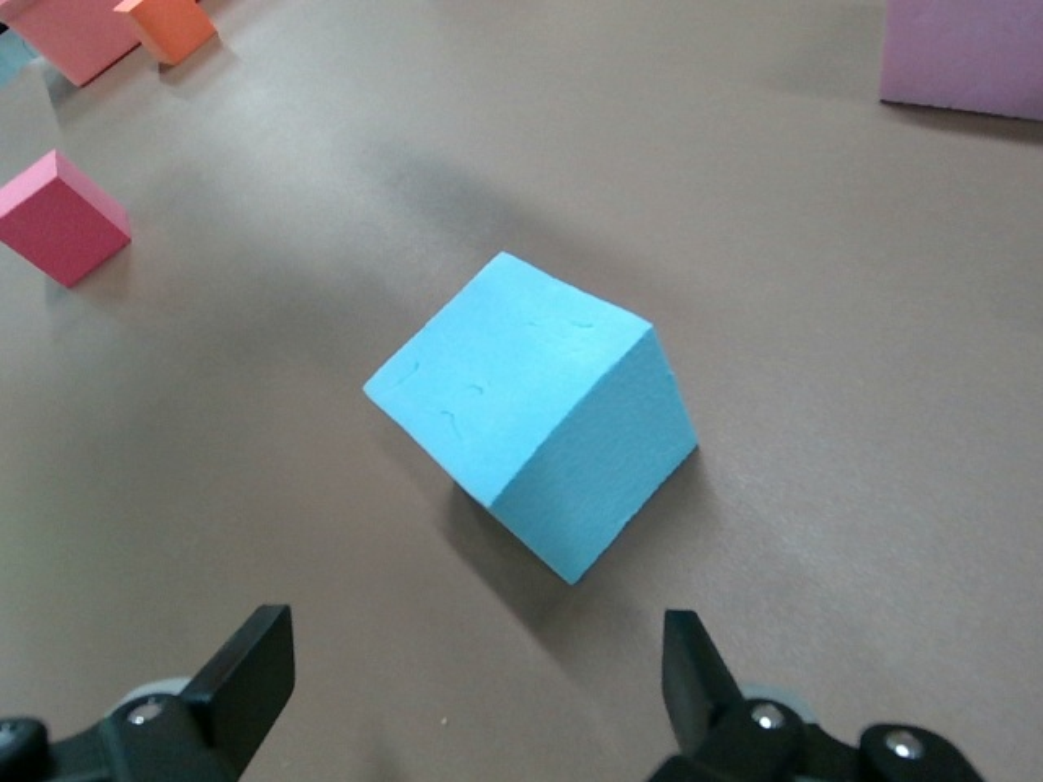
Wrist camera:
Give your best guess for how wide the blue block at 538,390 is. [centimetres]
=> 8.2cm
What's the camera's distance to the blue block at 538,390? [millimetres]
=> 156mm
